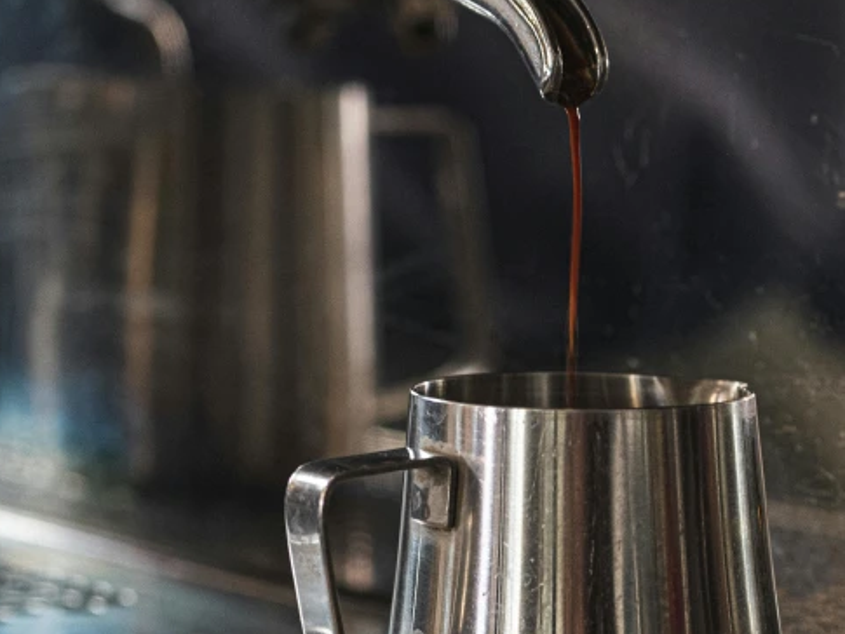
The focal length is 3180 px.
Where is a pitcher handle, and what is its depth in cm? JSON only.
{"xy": [323, 573], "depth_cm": 56.3}
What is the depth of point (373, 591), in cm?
72.7
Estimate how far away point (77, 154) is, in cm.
84.3
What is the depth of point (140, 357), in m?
0.83
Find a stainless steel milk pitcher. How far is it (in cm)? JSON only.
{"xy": [567, 586], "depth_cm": 55.6}
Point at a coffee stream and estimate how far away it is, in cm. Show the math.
Position in the image: (575, 251)
Opposite edges: (572, 404), (575, 108)
Size in the image = sqrt((575 - 572)^2 + (404 - 108)^2) = 296 px
True size: about 5.6 cm
Depth = focal length * true size / size in the image = 3180 * 5.6 / 296 = 60.2 cm
